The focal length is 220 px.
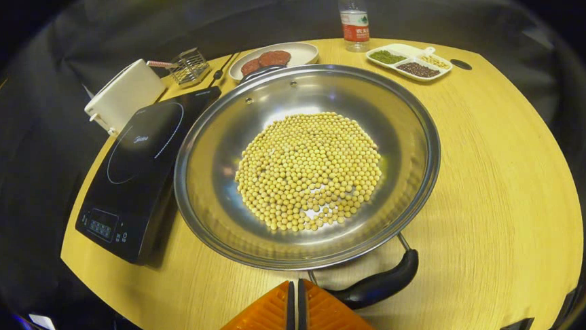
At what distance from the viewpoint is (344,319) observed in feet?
0.260

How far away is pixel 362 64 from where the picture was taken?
1.323ft

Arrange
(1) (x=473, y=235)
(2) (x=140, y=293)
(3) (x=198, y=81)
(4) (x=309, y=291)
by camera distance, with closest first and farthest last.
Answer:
(4) (x=309, y=291) → (1) (x=473, y=235) → (2) (x=140, y=293) → (3) (x=198, y=81)

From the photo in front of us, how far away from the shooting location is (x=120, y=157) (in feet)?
1.013

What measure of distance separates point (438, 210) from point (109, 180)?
1.584ft

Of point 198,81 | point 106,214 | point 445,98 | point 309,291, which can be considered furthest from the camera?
point 198,81

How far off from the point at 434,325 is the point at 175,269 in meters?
0.309

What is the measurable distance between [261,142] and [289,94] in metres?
0.084

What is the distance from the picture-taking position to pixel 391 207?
0.580 feet

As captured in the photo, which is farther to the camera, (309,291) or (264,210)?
(264,210)

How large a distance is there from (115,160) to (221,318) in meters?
0.354

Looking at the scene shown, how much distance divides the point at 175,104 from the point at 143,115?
4.01 inches

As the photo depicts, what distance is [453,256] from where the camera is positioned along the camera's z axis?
156mm

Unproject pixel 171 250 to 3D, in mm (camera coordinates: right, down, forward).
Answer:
(-165, 125, 237)

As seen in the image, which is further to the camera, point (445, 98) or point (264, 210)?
point (445, 98)

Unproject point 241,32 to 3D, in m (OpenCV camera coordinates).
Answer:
(-0.155, -0.476, 0.549)

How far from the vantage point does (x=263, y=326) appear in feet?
0.245

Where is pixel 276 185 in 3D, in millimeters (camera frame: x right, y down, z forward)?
(-19, 26, 236)

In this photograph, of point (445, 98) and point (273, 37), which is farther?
point (273, 37)

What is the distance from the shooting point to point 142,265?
0.614ft

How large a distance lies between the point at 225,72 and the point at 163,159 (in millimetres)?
364

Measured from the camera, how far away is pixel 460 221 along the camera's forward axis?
0.575 feet

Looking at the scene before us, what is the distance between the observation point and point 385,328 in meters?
0.130
